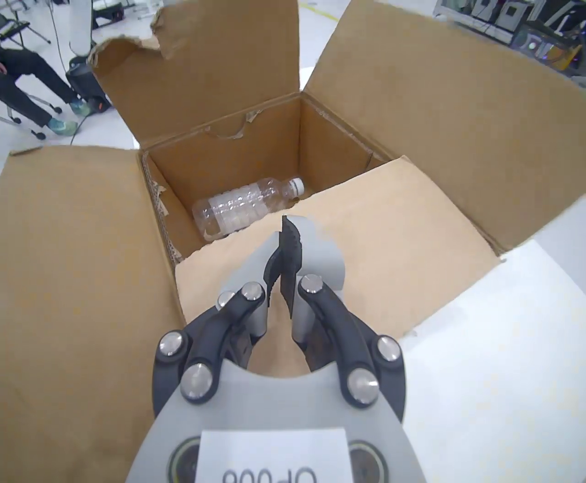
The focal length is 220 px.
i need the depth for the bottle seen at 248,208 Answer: 37.3 centimetres
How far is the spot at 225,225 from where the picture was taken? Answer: 35.8 centimetres
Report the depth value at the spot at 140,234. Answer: 18.6 centimetres
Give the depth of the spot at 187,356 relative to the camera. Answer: 6.8 centimetres
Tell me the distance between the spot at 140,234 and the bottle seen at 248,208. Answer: 20.1 centimetres
